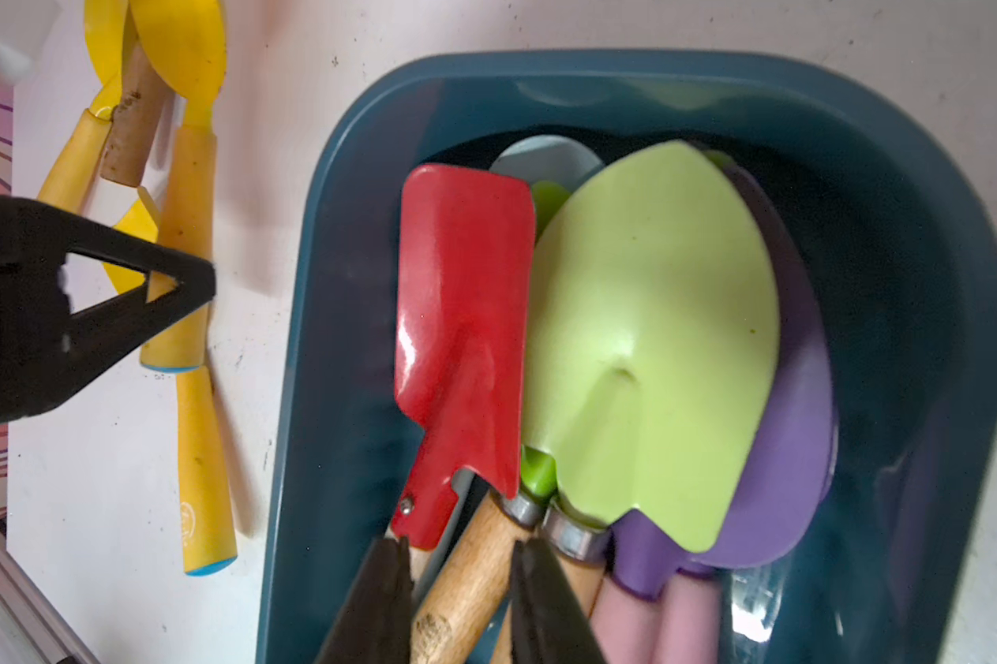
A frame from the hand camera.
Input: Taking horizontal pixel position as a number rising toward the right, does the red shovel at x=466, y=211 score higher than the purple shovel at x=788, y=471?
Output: no
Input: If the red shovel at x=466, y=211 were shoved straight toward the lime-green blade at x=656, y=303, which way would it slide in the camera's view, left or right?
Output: right
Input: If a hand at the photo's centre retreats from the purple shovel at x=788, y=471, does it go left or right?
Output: left
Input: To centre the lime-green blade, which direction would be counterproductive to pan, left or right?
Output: left
